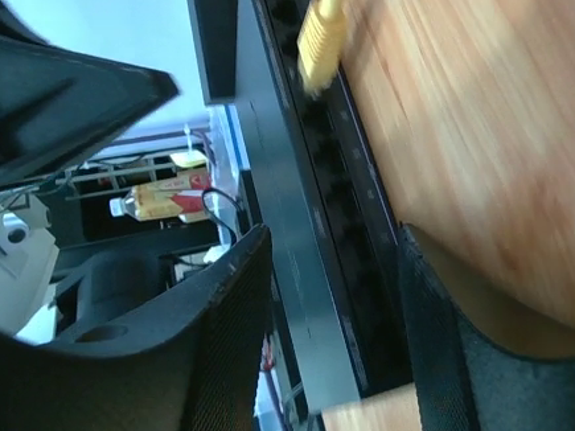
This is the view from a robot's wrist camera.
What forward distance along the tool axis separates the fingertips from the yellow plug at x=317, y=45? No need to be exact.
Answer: 4 cm forward.
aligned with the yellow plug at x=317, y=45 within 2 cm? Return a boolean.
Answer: false
